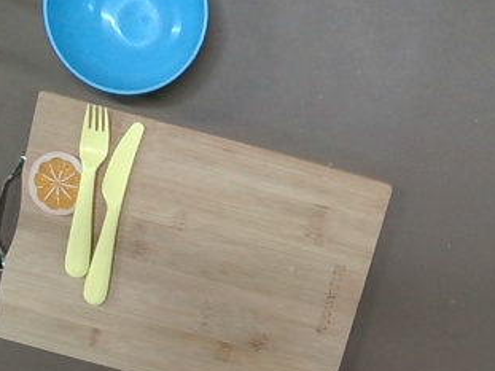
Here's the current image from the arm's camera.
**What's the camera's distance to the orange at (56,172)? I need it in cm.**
approx. 55.7 cm

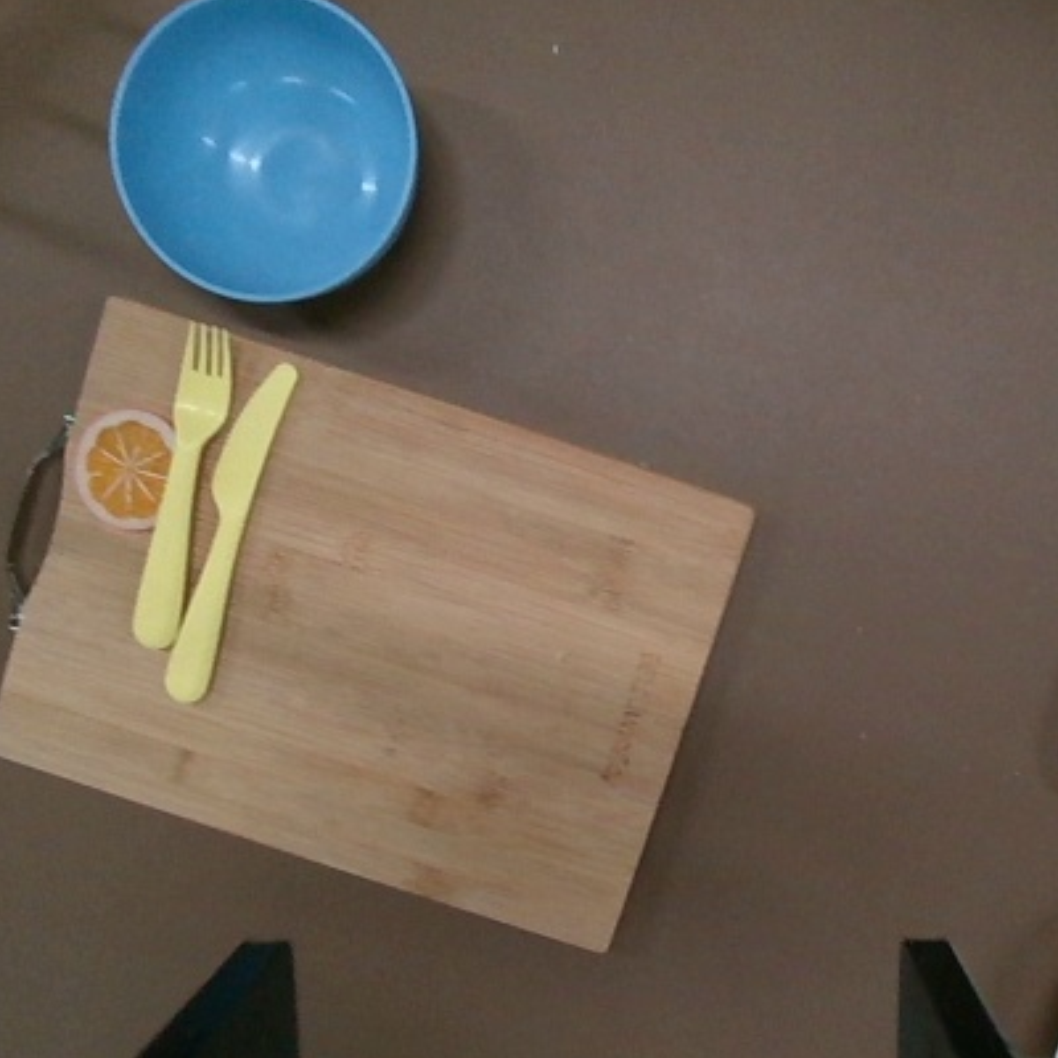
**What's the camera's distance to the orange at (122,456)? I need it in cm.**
approx. 49.3 cm

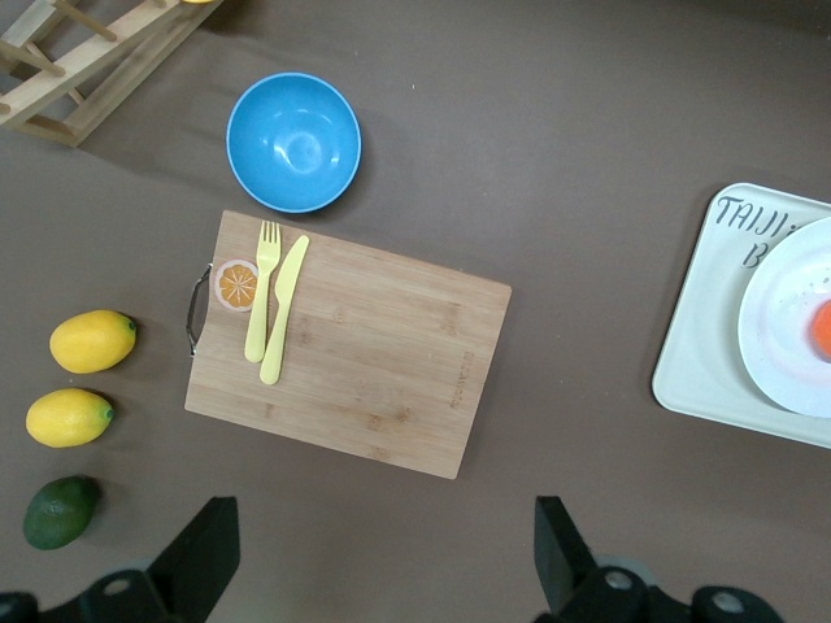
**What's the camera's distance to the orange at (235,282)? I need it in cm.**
approx. 55.7 cm

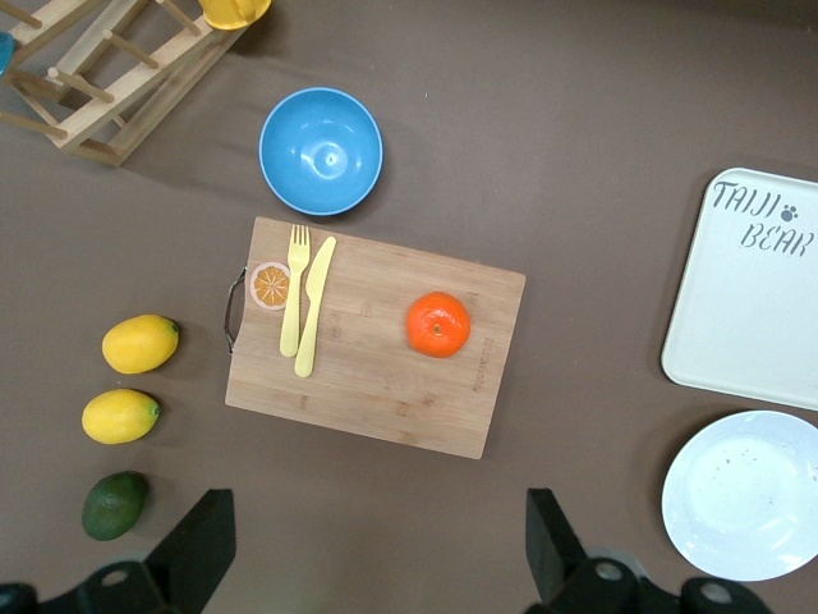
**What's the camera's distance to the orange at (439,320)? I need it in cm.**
approx. 54.3 cm

